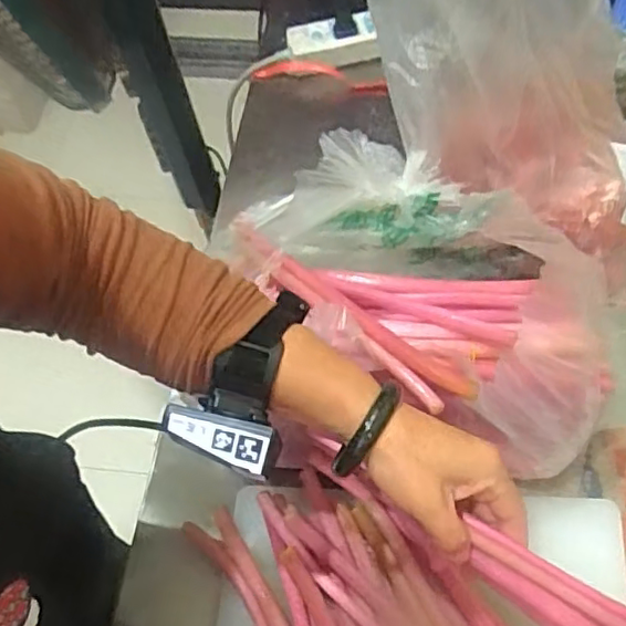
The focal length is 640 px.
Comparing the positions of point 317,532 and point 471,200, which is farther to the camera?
point 471,200

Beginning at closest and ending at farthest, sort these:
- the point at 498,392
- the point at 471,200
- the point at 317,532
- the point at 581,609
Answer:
1. the point at 581,609
2. the point at 498,392
3. the point at 317,532
4. the point at 471,200

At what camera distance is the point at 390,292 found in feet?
1.69

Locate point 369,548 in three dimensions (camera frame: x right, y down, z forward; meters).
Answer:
(0.046, 0.185, 0.473)

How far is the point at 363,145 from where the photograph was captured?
0.56 meters

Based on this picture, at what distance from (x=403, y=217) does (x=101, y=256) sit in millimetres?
286

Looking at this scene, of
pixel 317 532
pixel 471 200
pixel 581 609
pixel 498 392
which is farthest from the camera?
pixel 471 200

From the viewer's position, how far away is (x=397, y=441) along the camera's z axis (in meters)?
0.37

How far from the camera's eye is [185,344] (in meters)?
0.37

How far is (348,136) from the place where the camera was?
0.55 m

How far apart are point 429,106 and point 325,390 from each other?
29.8 cm

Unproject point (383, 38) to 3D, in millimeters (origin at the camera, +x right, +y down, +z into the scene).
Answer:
(63, -212, 578)

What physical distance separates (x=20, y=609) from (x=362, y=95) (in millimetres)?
694

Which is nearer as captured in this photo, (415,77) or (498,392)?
(498,392)

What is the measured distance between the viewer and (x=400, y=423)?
14.64 inches

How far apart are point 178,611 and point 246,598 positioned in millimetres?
70

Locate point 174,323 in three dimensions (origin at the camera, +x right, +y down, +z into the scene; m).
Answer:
(-0.073, 0.010, 0.368)

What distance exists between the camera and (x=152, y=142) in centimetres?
107.4

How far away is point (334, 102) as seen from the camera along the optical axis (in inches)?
33.52

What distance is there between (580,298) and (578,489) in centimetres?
17.5

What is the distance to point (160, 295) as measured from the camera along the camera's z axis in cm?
36.6

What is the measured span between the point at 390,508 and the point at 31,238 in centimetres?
30.4
